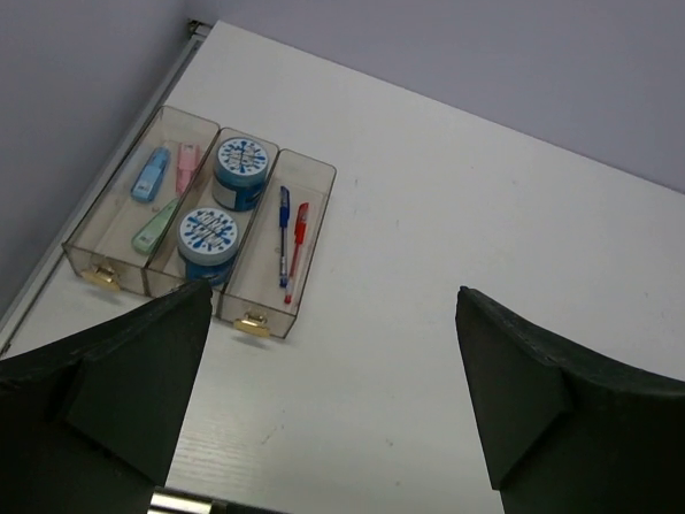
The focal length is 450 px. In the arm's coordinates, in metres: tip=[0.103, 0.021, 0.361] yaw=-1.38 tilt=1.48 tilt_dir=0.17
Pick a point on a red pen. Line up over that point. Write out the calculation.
Red pen: at (299, 231)
Spot straight below the gripper: (233, 458)
Error right in the picture ≈ 0.043 m
Error up in the picture ≈ 0.270 m
Picture right, in the arm's axes = (cos(yaw), sin(yaw)) = (cos(-1.38), sin(-1.38)) = (0.190, -0.982)
Picture up, in the arm's axes = (-sin(yaw), cos(yaw)) = (0.982, 0.190)
Move = error right × picture right + error up × picture up = 0.043 × (0.190, -0.982) + 0.270 × (0.982, 0.190) = (0.273, 0.009) m
Target = tip + move = (0.103, 0.021) + (0.273, 0.009) = (0.376, 0.030) m
Distance to move = √(0.273² + 0.009²) = 0.273 m
Lined up already (within 0.02 m)? 0.273 ≥ 0.02, so no
